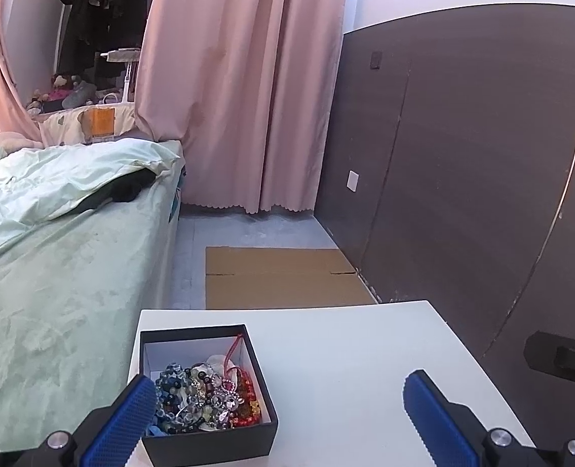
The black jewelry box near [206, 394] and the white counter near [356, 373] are 7 inches apart.
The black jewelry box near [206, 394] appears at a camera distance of 10 inches.
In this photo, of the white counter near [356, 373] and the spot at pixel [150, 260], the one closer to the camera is the white counter near [356, 373].
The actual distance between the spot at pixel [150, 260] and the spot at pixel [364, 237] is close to 41 inches.
